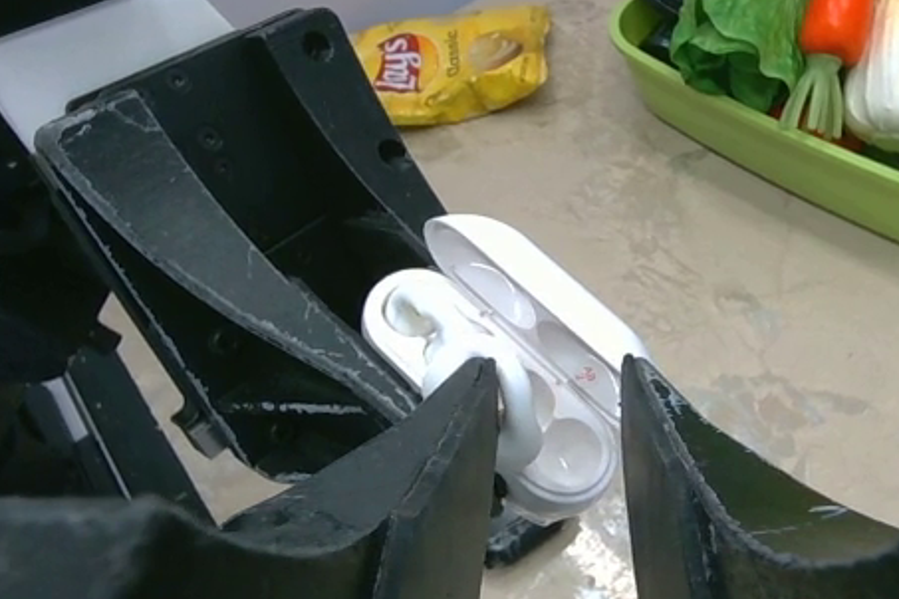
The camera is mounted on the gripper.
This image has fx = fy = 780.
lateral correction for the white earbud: Left.
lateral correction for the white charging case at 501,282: Left.
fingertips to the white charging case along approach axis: 22 millimetres.
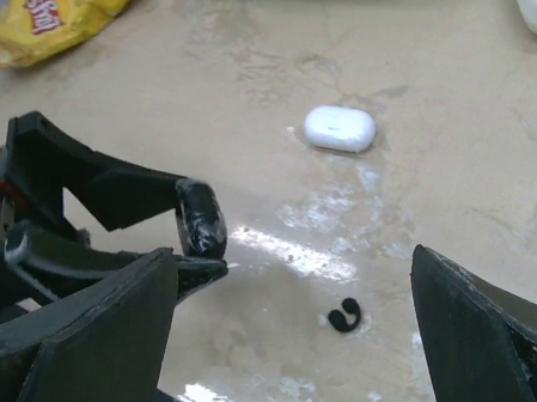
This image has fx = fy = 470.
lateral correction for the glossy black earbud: Right.
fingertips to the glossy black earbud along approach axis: 82 millimetres.
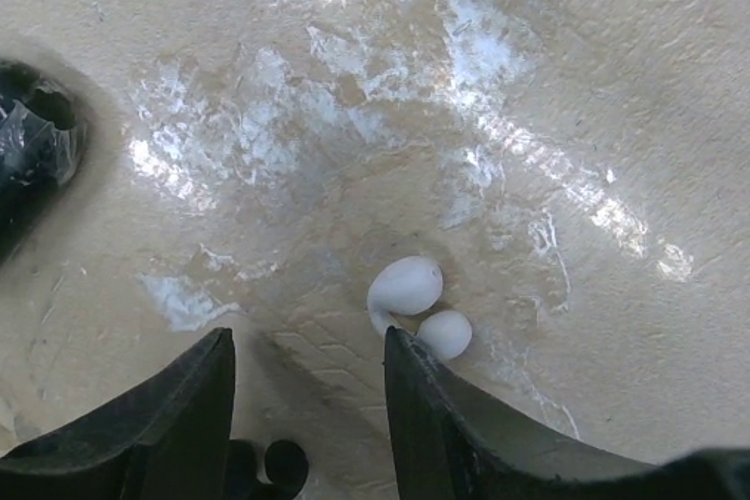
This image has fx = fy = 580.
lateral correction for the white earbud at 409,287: Right.
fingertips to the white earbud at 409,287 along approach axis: 9 millimetres.
